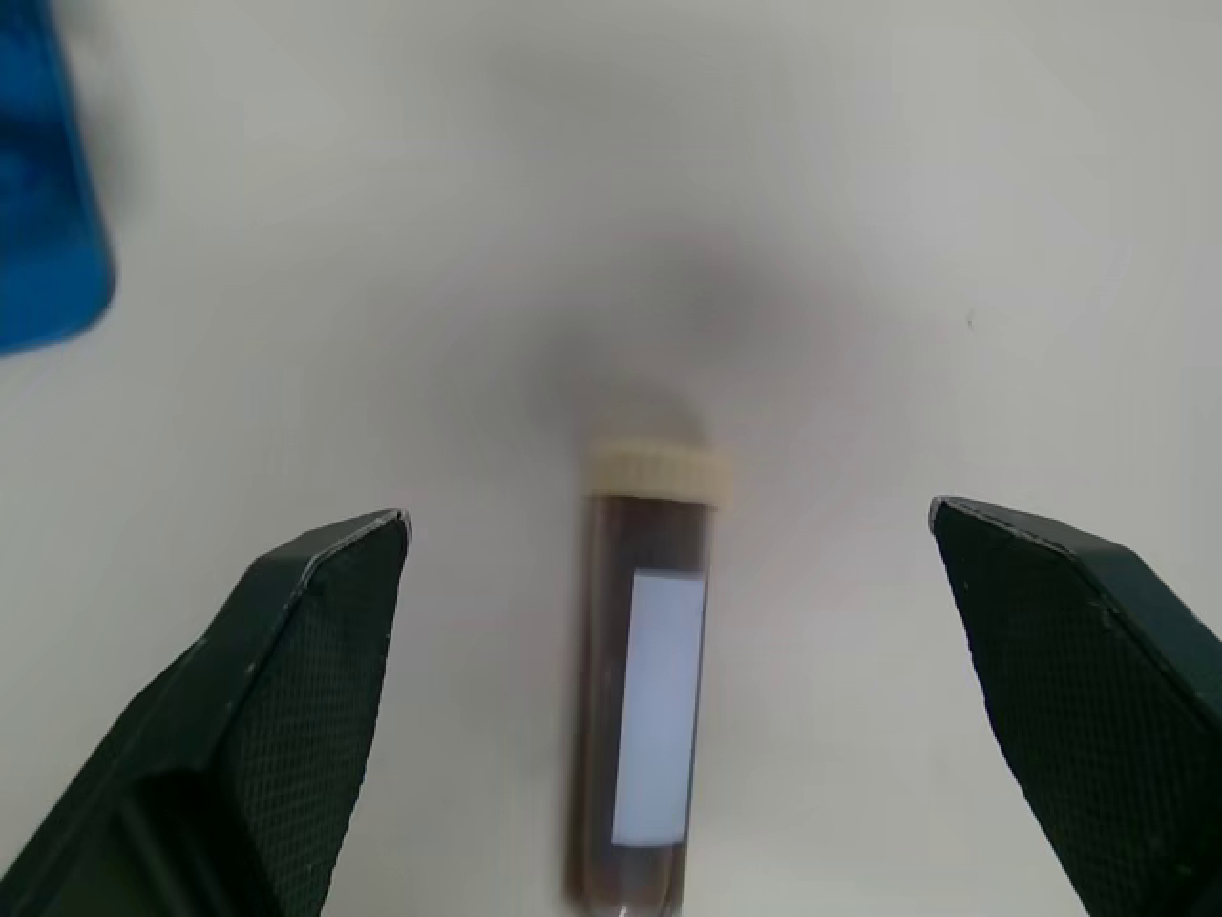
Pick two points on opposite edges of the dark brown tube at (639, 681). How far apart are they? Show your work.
True size ≈ 2.3 cm
Edge pixels: (588, 676), (697, 687)
Size in the image = √((697 − 588)² + (687 − 676)²) = 110 px
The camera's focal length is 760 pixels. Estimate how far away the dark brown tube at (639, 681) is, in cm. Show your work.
Depth = focal length × true size ÷ size in the image = 760 × 2.3 ÷ 110 = 15.9 cm
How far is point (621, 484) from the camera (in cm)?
16.5
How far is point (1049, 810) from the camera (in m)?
0.075
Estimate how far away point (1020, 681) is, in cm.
8.0
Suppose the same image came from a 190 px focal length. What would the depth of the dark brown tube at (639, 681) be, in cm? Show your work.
Depth = focal length × true size ÷ size in the image = 190 × 2.3 ÷ 110 = 4.0 cm
